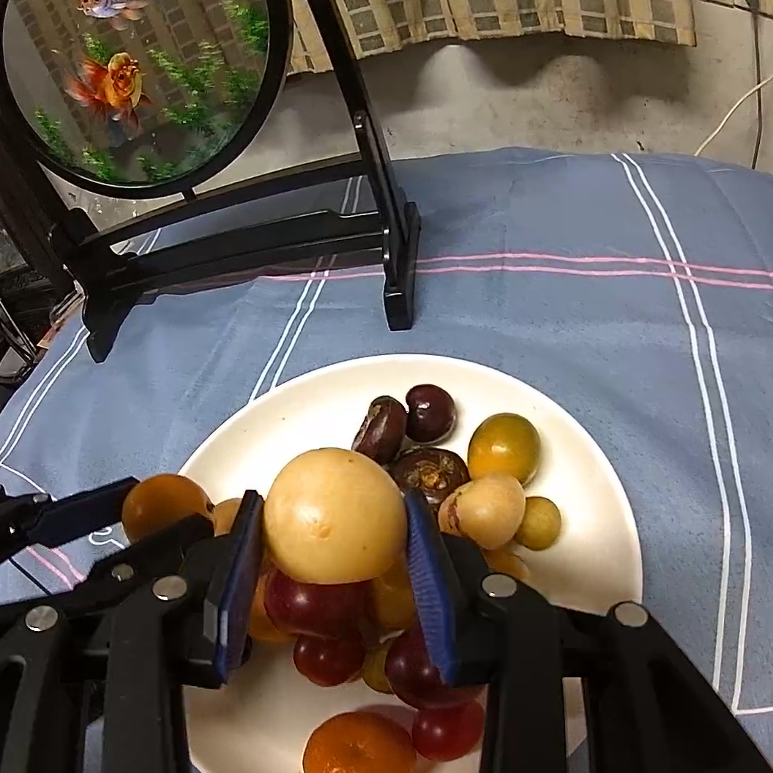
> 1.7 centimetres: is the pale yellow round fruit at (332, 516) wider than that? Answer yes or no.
yes
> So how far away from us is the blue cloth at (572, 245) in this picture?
The camera is 30.3 centimetres from the blue cloth at (572, 245).
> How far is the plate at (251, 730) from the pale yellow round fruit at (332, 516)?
~16.0 centimetres
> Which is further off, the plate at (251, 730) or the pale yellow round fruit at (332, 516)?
It's the plate.
